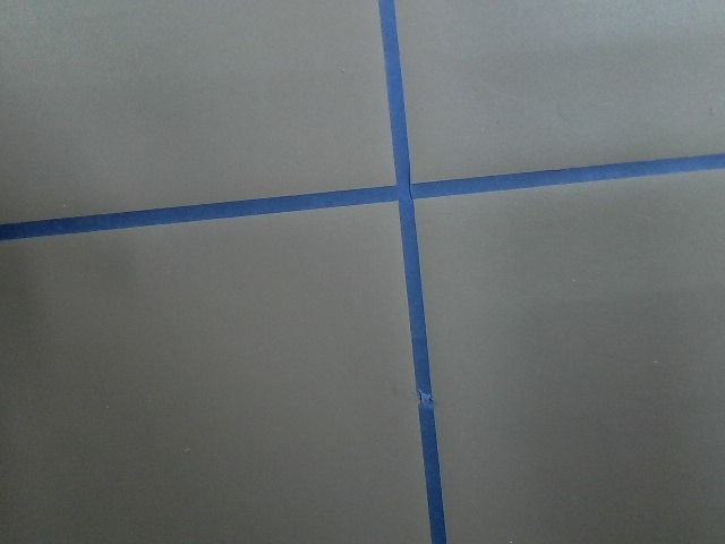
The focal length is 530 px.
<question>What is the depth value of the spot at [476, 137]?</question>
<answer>approx. 0.336 m</answer>
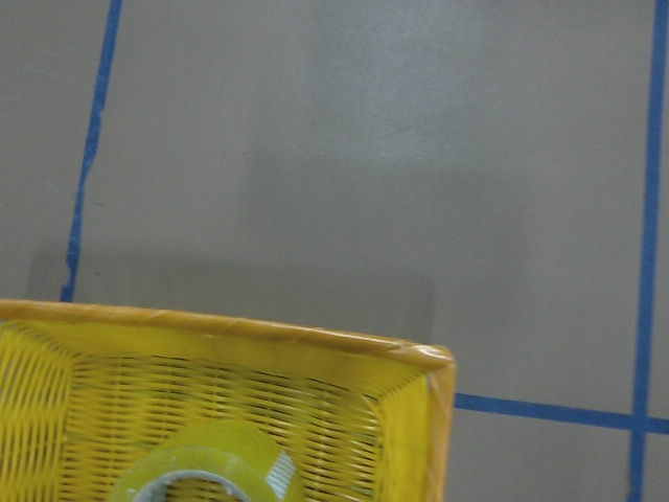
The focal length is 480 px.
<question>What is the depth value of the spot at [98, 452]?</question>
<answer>approx. 0.328 m</answer>
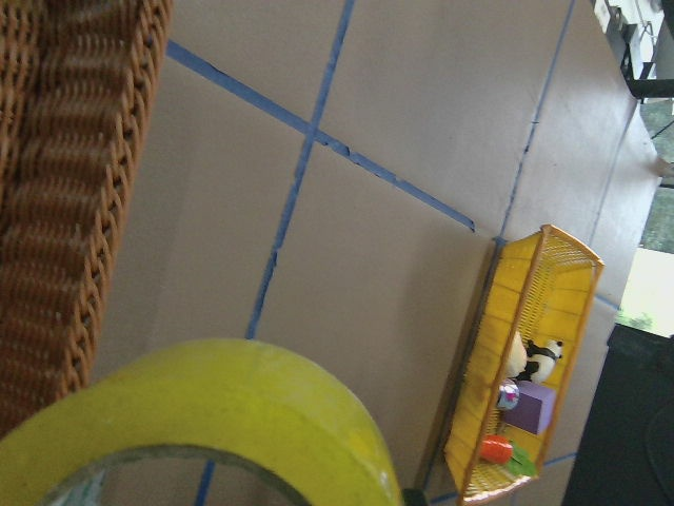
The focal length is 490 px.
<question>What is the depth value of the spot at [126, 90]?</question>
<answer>approx. 0.255 m</answer>
